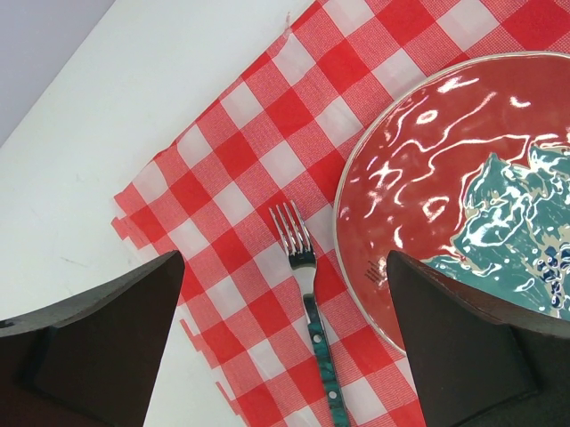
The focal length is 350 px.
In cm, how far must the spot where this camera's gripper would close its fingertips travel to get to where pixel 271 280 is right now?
15.5

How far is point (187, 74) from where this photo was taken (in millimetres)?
327

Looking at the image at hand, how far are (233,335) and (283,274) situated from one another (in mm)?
75

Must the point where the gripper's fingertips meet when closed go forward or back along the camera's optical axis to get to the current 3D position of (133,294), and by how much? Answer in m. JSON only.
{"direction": "back", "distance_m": 0.046}

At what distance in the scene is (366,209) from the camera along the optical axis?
0.257m

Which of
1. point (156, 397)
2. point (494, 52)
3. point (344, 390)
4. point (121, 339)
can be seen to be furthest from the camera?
point (156, 397)

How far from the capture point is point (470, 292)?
9.7 centimetres

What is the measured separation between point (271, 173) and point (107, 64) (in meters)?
0.225

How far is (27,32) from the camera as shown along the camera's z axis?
13.27 inches

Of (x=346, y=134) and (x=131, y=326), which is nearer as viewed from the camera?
(x=131, y=326)

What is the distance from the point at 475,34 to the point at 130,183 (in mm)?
308

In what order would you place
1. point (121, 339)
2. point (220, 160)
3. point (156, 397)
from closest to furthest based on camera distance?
1. point (121, 339)
2. point (220, 160)
3. point (156, 397)

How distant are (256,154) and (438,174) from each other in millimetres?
146

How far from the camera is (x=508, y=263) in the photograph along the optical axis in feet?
0.765

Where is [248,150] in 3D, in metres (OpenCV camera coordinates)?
(-0.033, -0.059, 0.301)

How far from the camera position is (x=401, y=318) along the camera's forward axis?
13.2 centimetres

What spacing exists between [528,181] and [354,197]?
0.114 meters

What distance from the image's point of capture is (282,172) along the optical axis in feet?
0.958

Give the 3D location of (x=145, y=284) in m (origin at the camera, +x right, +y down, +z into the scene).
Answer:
(-0.046, 0.021, 0.113)

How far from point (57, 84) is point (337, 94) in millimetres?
323

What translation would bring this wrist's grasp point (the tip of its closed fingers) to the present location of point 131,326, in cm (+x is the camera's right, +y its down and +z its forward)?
(-4.4, 1.4, -4.7)

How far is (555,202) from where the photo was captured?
22.4 centimetres

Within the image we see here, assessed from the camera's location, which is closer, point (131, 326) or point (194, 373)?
point (131, 326)

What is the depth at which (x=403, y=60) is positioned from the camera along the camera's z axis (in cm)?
25.9

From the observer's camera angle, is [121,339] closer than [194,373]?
Yes

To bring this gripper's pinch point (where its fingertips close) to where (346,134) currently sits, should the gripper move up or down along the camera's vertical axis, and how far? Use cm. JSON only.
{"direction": "up", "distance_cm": 8.3}

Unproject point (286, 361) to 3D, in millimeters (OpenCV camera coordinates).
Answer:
(-1, 121, 296)
